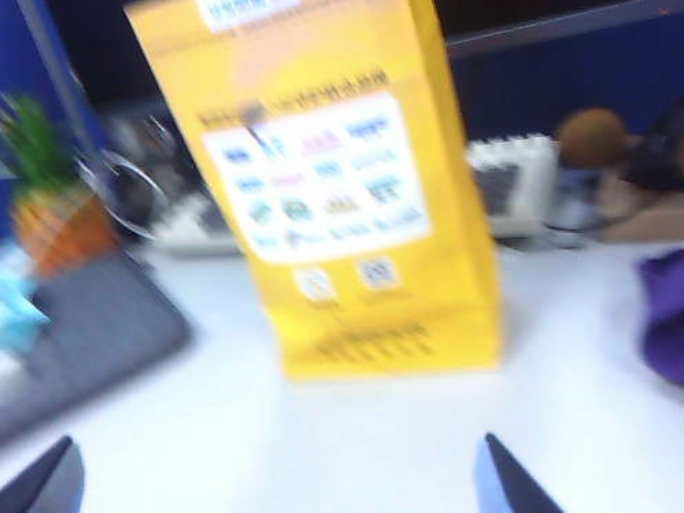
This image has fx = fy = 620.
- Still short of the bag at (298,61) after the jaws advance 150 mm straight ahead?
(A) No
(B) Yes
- (B) Yes
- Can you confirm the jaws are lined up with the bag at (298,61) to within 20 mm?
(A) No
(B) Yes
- (A) No
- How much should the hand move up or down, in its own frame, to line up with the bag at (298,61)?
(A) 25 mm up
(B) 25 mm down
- (B) 25 mm down
